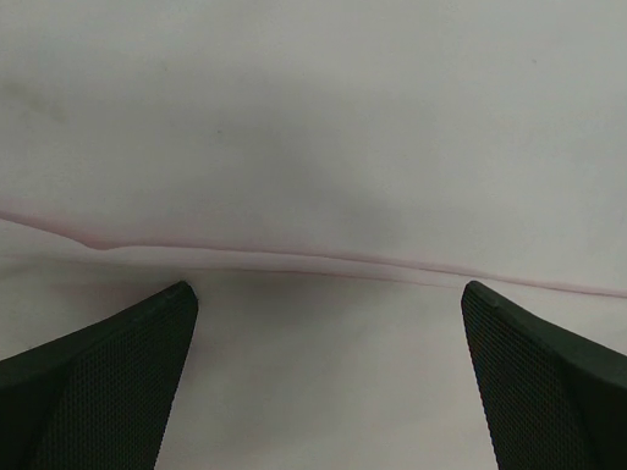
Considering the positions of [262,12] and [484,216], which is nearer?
[262,12]

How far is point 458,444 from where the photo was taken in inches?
8.10

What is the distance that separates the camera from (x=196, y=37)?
14.2cm

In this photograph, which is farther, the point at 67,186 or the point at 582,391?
the point at 67,186

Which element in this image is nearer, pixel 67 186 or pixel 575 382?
pixel 575 382

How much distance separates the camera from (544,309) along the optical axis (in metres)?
0.205

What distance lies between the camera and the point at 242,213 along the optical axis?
157 millimetres

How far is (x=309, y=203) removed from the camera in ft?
0.534

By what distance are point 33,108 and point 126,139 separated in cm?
2.4

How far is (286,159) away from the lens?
0.517ft

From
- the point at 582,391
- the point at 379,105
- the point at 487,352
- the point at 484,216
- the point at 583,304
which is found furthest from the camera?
the point at 583,304

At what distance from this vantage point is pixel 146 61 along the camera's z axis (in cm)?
14.0

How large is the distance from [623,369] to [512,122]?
0.126m

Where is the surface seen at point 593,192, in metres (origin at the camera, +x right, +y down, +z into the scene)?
(0.122, -0.019, 0.201)

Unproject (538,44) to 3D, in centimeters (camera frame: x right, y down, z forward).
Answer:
(8.7, -7.3, 17.7)

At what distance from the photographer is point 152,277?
152mm

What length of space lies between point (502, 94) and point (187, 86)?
4.51 inches

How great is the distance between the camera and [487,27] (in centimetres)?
16.9

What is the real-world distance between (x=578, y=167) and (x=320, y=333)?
129 mm

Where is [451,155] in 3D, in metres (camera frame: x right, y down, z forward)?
(0.052, -0.030, 0.176)

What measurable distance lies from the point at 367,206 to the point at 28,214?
0.341 ft

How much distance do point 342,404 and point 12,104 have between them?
145mm

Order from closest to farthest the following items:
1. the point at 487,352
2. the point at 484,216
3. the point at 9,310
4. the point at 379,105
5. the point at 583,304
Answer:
1. the point at 487,352
2. the point at 9,310
3. the point at 379,105
4. the point at 484,216
5. the point at 583,304
